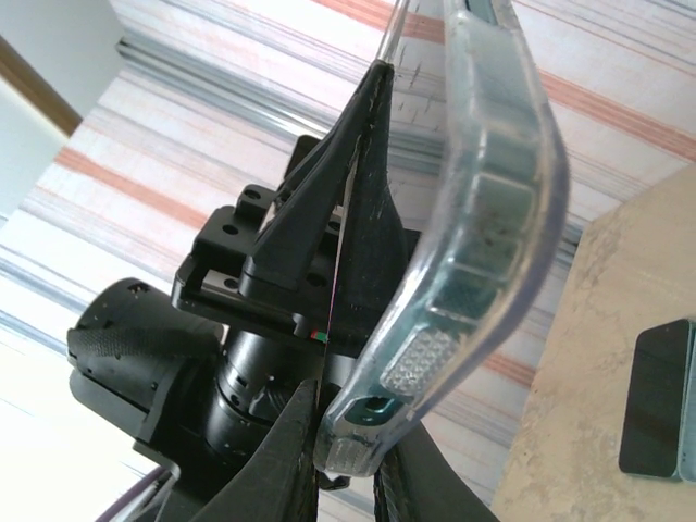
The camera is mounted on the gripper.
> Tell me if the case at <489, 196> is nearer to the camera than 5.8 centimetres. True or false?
True.
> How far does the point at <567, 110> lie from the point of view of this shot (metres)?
0.535 metres.
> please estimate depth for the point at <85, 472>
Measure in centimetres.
66.6 centimetres.
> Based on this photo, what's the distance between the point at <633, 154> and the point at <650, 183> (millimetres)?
60 millimetres.
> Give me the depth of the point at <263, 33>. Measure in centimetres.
66.3 centimetres.
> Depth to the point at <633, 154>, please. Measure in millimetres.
550 millimetres.
